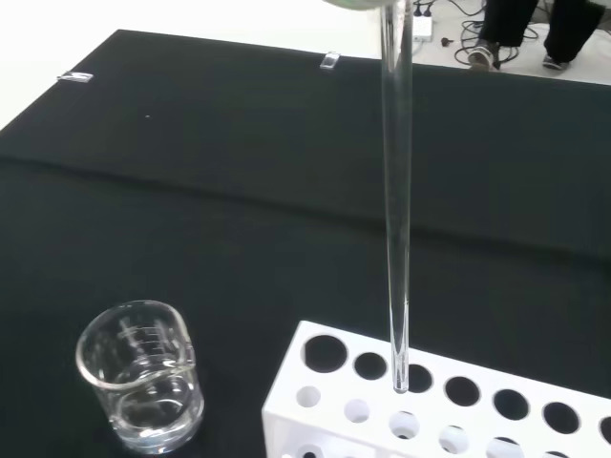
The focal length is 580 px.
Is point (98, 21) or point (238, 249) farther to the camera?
point (98, 21)

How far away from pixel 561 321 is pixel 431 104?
0.36 meters

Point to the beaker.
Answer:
[143, 381]

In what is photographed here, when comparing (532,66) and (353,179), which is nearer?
(353,179)

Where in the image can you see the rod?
(397, 199)

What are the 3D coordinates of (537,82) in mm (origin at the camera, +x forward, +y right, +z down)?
(805, 314, -202)

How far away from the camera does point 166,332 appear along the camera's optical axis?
1.362 feet

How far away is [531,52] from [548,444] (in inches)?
108.40

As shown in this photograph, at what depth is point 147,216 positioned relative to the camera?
2.016ft

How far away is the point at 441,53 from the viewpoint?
8.443 ft

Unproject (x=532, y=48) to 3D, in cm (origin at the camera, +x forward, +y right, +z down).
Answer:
(278.3, 105.9, -86.1)

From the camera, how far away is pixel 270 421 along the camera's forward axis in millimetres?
356

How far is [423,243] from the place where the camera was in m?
0.58

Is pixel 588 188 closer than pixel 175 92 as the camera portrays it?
Yes

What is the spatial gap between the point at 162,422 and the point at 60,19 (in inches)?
32.26

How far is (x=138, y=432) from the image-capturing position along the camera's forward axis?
0.41m

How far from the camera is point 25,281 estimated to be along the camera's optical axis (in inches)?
21.63

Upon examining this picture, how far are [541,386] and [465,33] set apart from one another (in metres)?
2.61

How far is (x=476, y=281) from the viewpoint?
21.32 inches
